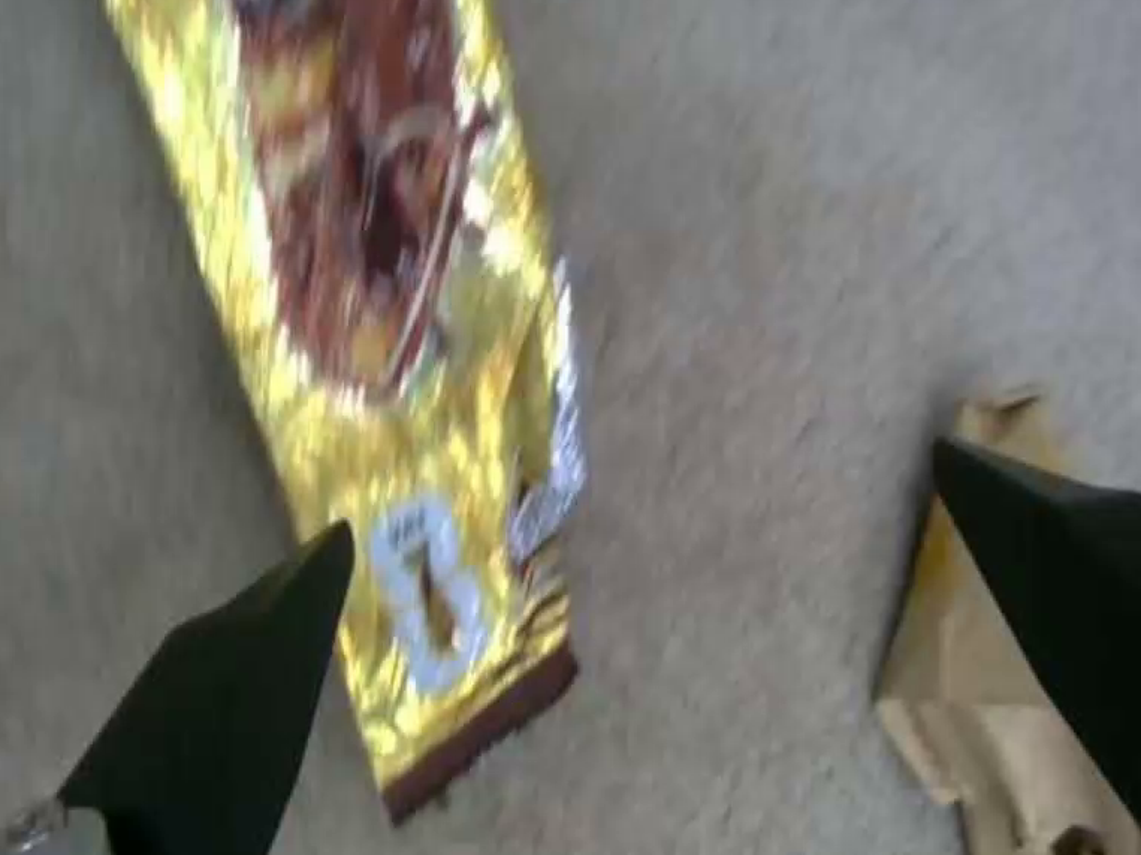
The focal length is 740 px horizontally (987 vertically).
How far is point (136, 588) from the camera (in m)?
0.14
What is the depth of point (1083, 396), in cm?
26.7
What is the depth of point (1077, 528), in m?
0.09
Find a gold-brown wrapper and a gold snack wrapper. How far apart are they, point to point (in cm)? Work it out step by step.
Gold-brown wrapper: pixel (458, 465), depth ≈ 15.2 cm
Gold snack wrapper: pixel (298, 2), depth ≈ 14.1 cm
Offset across the image ≈ 7.4 cm
Depth offset = 15.2 - 14.1 = 1.1 cm
Total distance = sqrt(offset across the image^2 + depth offset^2) = sqrt(7.4^2 + 1.1^2) = 7.5 cm
